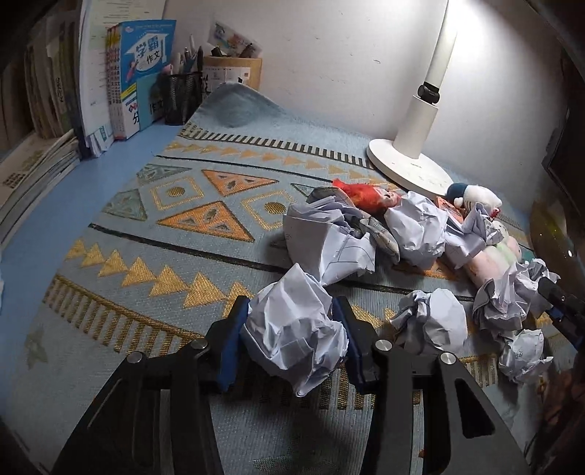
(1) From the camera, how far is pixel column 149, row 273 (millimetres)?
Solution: 135
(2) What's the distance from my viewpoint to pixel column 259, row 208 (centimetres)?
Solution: 19.5
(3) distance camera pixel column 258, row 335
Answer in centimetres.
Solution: 8.6
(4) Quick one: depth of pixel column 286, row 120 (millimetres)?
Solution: 340
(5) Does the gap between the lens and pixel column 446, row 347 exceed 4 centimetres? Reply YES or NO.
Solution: YES.
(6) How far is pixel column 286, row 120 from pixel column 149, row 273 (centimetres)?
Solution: 32.3
